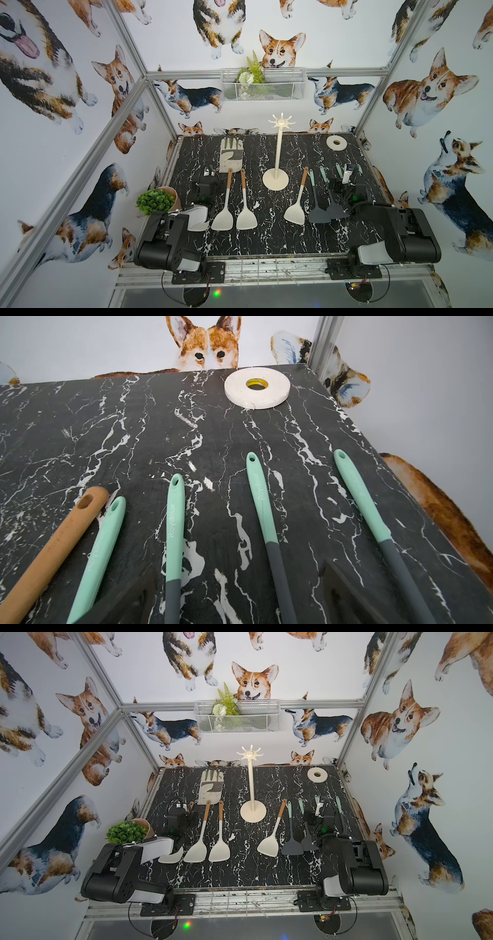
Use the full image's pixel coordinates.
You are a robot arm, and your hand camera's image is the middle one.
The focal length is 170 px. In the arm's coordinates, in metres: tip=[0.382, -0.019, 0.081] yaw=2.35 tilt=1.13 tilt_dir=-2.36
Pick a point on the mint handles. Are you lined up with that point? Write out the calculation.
Mint handles: at (175, 508)
Where the gripper would land if lowered vertically: (239, 587)
Error right in the picture ~ -0.067 m
Error up in the picture ~ 0.060 m
Picture right, in the arm's axes = (cos(yaw), sin(yaw)) = (cos(2.35), sin(2.35)) = (-0.703, 0.711)
Picture up, in the arm's axes = (-sin(yaw), cos(yaw)) = (-0.711, -0.703)
Move = error right * picture right + error up * picture up = -0.067 * (-0.703, 0.711) + 0.060 * (-0.711, -0.703) = (0.004, -0.090) m
New position = tip + move = (0.382, -0.019) + (0.004, -0.090) = (0.386, -0.109) m
Distance to move = sqrt(0.004**2 + (-0.090)**2) = 0.090 m
Lined up (within 0.02 m)? 0.090 >= 0.02, so no
